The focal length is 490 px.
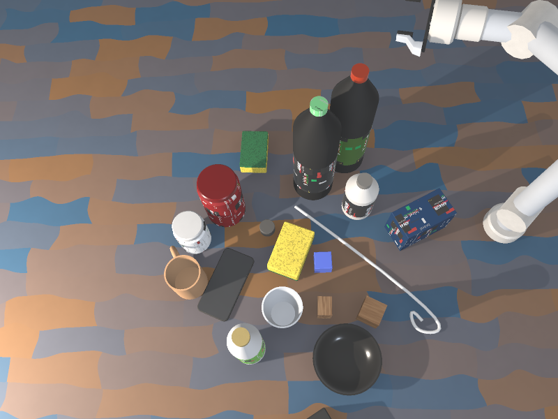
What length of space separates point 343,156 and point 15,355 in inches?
30.61

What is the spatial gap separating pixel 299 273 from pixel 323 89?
0.47m

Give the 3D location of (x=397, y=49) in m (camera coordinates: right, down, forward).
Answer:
(0.297, -0.400, 1.228)

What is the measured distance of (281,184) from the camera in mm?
1102

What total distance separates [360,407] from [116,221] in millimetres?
640

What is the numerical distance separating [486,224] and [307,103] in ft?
1.60

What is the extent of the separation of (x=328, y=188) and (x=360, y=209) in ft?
0.30

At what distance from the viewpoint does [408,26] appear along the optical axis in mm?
1252

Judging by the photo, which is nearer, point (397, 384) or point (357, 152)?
point (397, 384)

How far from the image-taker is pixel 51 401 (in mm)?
949

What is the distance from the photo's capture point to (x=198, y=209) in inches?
42.78

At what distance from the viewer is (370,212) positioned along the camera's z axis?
1057 mm

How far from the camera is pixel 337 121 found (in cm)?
87.5

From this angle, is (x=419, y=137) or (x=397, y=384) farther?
(x=419, y=137)

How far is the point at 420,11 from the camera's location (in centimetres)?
126.9

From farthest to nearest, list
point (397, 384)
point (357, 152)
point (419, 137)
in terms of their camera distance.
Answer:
point (419, 137)
point (357, 152)
point (397, 384)

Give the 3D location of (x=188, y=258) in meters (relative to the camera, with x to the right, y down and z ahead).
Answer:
(-0.178, 0.095, 0.966)

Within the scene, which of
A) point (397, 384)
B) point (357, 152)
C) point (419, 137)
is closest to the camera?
point (397, 384)

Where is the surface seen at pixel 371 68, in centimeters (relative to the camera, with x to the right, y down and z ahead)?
(22.7, -34.6, 120.9)

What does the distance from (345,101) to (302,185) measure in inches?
8.65

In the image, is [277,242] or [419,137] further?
[419,137]

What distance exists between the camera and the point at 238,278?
1018mm

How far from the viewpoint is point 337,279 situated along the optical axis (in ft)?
3.34
